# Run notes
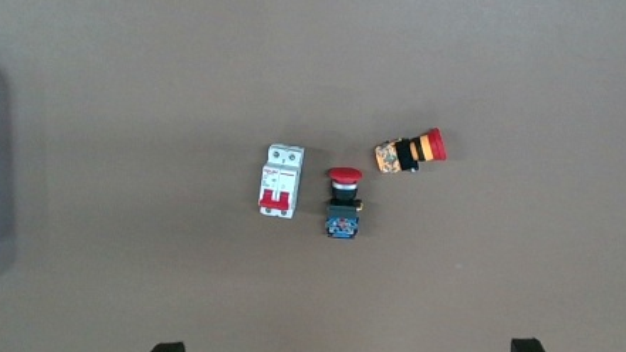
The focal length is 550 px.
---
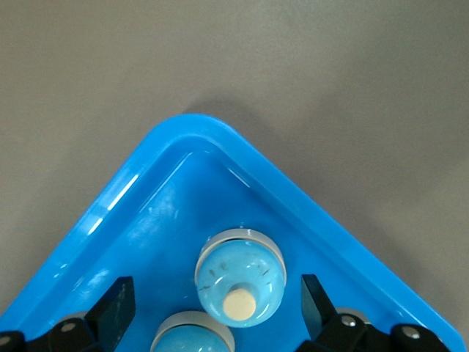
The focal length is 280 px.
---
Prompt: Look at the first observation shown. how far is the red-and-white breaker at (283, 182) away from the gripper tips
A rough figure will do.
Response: 434 millimetres

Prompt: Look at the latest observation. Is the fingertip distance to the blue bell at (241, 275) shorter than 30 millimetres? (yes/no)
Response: yes

